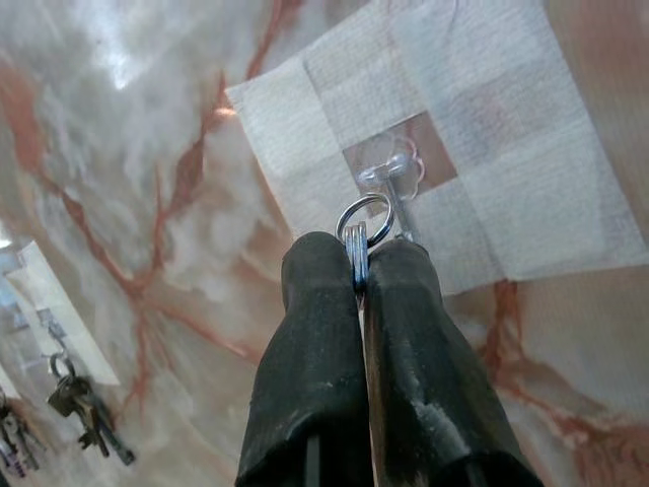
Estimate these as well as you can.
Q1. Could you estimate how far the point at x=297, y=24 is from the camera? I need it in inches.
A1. Around 5.1 in.

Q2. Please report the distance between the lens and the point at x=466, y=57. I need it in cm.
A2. The depth is 10.8 cm.

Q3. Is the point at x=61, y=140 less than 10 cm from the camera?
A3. nope

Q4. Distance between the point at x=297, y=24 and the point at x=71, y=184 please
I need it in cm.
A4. Estimated: 17.0 cm.

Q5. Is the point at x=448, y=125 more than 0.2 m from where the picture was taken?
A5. nope

